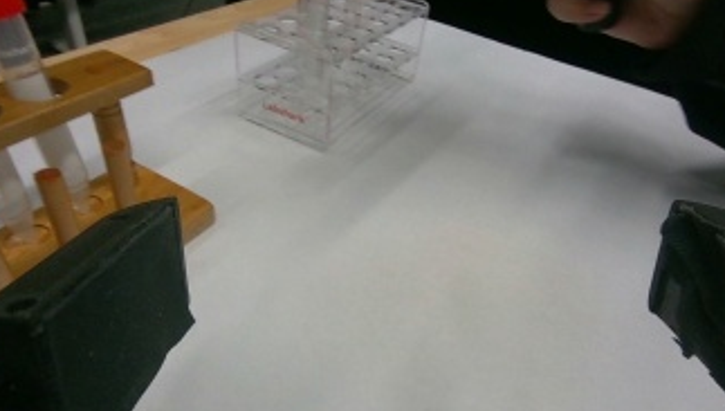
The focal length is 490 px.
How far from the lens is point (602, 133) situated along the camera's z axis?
0.421 metres

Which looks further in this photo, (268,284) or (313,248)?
(313,248)

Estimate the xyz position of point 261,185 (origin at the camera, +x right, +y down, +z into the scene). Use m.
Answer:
(-0.066, -0.013, 0.319)

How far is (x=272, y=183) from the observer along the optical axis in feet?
1.056

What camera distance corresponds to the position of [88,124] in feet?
1.142

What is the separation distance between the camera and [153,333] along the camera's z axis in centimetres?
8.0

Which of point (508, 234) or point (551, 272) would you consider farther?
point (508, 234)

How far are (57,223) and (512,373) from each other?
21.3cm

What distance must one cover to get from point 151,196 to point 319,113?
0.418ft

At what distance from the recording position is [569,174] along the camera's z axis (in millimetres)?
366

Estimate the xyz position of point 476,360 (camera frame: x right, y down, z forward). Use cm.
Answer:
(5.5, 7.4, 23.4)

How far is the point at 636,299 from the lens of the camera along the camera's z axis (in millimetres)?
273

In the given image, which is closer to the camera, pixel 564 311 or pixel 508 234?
pixel 564 311

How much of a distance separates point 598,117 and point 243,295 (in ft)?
1.186

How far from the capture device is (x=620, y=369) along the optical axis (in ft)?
0.776

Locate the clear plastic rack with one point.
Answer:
(292, 111)

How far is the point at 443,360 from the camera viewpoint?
23.2cm

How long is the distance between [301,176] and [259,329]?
0.124m
